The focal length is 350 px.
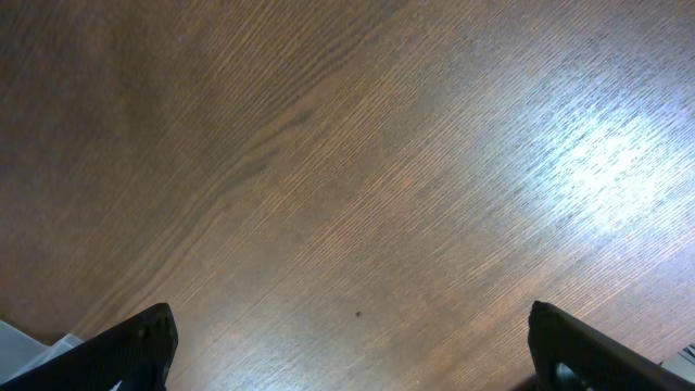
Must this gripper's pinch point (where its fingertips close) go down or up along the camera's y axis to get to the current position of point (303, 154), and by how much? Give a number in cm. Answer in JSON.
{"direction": "up", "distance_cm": 6.4}

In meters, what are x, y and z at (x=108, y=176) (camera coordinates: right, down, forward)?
(-0.184, -0.014, 0.273)

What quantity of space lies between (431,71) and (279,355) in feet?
0.908

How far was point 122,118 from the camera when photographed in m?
0.257

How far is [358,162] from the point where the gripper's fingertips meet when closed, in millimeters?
177

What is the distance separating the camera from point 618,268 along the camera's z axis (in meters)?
0.284

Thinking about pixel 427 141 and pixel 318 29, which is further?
pixel 427 141

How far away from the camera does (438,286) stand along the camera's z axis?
0.969 feet

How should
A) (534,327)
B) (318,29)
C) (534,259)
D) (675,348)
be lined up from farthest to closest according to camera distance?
(675,348) > (534,259) > (318,29) > (534,327)

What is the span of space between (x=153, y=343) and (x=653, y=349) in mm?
403

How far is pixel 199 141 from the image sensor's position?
0.261 metres

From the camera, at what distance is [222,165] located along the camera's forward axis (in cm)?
26.7

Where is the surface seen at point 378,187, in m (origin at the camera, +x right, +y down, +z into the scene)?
(0.026, -0.005, 0.268)

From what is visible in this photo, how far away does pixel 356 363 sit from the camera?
0.326 meters

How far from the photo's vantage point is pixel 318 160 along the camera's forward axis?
26.3 cm

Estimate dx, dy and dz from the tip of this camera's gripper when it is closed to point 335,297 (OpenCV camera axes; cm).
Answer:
(-0.8, 5.3, 20.8)

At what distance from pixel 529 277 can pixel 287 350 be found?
222mm

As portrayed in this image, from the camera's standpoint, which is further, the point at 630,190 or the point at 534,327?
the point at 630,190

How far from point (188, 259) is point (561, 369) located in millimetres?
283

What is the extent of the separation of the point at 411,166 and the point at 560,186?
0.374 feet

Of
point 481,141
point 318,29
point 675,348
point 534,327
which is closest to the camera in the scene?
point 534,327

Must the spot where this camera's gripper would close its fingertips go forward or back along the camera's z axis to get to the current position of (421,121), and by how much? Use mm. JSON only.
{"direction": "forward", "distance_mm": 156}

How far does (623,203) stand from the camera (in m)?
0.266

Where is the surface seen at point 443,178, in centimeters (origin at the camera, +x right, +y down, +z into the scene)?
(7.4, -1.2, 26.4)

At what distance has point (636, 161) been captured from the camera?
0.835ft

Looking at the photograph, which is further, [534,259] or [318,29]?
[534,259]
